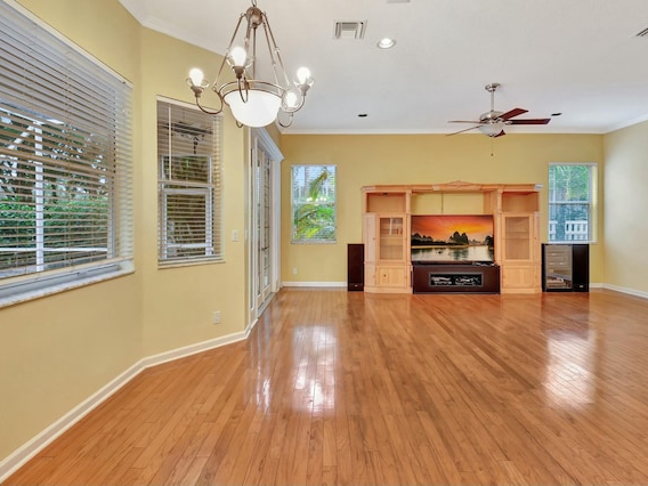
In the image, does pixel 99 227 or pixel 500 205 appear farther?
pixel 500 205

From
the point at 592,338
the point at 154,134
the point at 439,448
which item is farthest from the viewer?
the point at 592,338

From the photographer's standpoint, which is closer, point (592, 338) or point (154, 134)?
point (154, 134)

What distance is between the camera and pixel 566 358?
327 cm

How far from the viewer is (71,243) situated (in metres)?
2.32

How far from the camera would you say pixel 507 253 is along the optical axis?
21.8ft

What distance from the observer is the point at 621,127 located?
6536 millimetres

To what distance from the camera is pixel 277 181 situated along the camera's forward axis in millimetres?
6832

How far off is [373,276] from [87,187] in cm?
508

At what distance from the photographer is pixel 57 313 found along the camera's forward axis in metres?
2.12

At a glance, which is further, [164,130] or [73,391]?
[164,130]

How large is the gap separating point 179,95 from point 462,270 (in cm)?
553

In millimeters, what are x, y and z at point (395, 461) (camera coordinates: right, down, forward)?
(380, 1160, 1829)

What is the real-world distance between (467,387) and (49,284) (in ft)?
9.89

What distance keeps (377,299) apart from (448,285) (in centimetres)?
153

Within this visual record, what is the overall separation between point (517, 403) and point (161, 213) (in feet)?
10.8

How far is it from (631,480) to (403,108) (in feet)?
17.3

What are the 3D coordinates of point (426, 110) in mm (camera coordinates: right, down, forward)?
(1722, -2236, 5794)

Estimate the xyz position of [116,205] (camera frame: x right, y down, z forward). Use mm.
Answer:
(-1681, -302, 2809)

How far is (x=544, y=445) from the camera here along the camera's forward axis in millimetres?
1958

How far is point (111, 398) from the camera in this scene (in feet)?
8.36

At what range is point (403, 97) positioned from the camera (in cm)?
520

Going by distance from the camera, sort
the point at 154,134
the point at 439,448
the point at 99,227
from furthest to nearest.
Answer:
the point at 154,134, the point at 99,227, the point at 439,448
